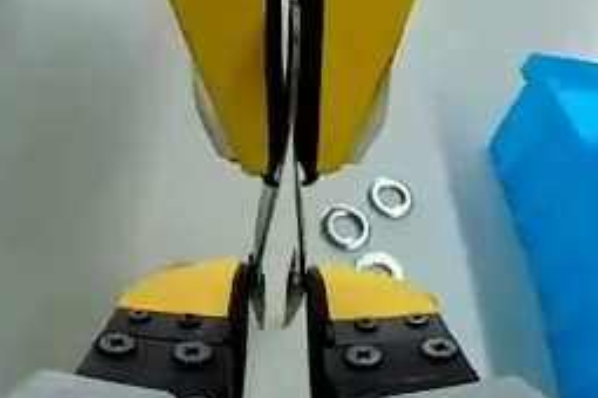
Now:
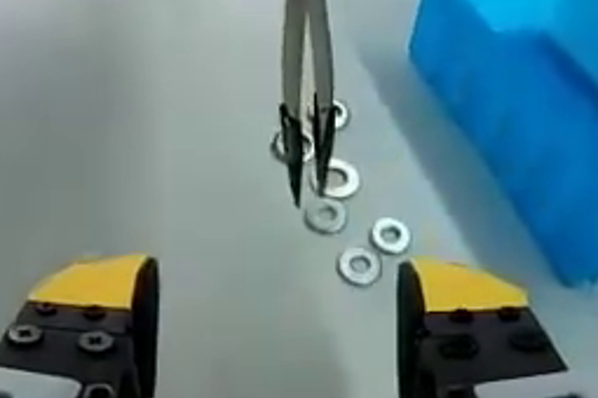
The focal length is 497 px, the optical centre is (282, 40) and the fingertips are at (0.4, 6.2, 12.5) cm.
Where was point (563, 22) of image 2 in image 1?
out of view
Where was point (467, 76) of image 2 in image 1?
[544, 189]
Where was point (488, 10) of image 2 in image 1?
[581, 117]
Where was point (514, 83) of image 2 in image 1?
[588, 205]
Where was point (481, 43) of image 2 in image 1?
[567, 152]
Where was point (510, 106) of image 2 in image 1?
[577, 233]
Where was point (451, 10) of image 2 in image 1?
[547, 116]
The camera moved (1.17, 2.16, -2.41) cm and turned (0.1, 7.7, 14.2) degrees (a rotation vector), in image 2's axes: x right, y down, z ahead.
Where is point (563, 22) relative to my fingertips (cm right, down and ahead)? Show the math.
In image 1: out of view, so can't triangulate
Depth ≈ 27.1 cm
Right of the camera ≈ 17.4 cm
Down from the camera ≈ -1.1 cm
From the fingertips = (right, down, depth) − fingertips = (17.4, -1.1, 27.1) − (0.4, 6.2, 12.5) = (17.0, -7.3, 14.6) cm
Between the fingers? no
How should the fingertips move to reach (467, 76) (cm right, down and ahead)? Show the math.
In image 1: (544, 189)
Lens distortion: too large to triangulate
Depth ≈ 20.8 cm
Right of the camera ≈ 8.2 cm
Down from the camera ≈ 1.6 cm
From the fingertips = (right, down, depth) − fingertips = (8.2, 1.6, 20.8) − (0.4, 6.2, 12.5) = (7.8, -4.6, 8.3) cm
Between the fingers? no
